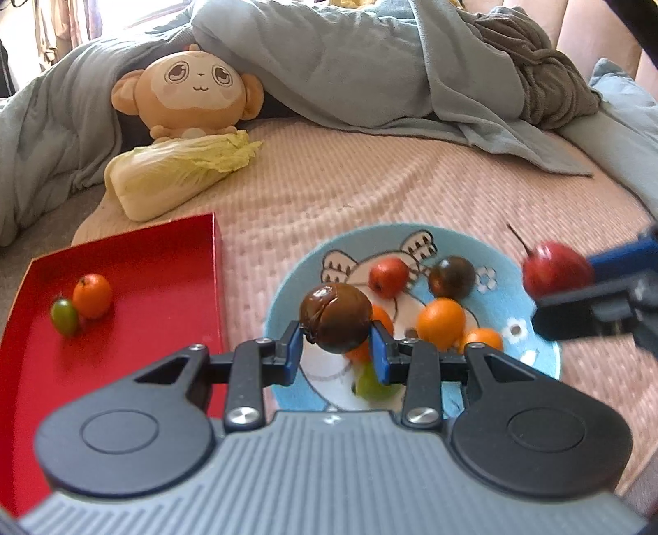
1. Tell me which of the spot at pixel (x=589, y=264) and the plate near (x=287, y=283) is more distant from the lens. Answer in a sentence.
It would be the plate near (x=287, y=283).
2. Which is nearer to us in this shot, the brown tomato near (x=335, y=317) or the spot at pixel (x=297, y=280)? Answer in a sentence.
That would be the brown tomato near (x=335, y=317).
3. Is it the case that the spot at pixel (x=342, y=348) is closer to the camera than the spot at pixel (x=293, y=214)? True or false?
True
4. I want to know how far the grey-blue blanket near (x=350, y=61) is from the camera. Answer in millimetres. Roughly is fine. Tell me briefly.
405 millimetres.
